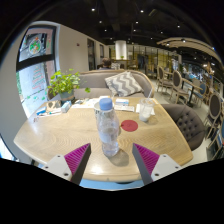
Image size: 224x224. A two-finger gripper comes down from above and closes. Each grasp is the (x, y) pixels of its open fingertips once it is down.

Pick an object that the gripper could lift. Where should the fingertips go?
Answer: [[138, 104], [154, 107]]

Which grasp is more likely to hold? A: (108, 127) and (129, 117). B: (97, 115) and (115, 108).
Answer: B

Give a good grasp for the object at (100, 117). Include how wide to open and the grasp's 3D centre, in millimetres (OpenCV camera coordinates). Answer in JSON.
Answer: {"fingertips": [[97, 116], [115, 108]], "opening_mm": 56, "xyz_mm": [-14, 1, 219]}

